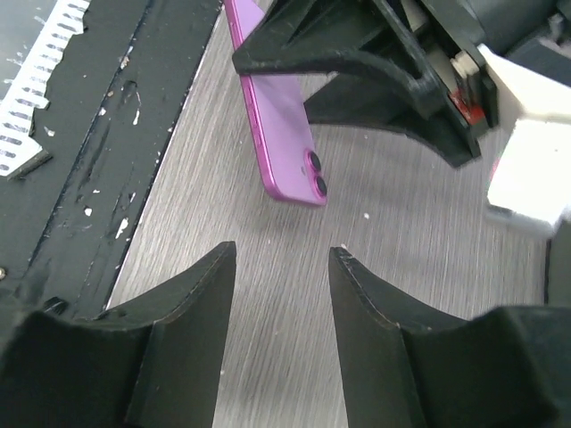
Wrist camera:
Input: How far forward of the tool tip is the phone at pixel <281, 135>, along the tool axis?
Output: Approx. 89 mm.
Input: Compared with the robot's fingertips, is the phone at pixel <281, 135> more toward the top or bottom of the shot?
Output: Top.
